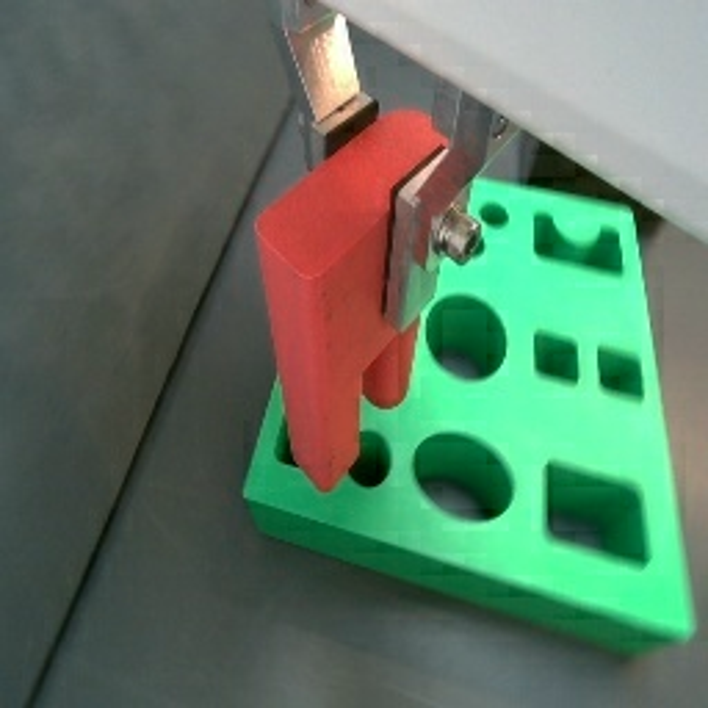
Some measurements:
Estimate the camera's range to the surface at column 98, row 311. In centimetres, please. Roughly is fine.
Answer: 29 centimetres
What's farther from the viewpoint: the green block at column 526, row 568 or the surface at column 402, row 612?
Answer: The surface at column 402, row 612
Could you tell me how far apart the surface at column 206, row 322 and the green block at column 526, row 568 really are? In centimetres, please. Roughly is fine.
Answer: 27 centimetres
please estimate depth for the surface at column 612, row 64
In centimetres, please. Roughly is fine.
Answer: 6 centimetres
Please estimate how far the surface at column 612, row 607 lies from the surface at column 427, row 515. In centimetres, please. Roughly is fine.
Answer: 10 centimetres
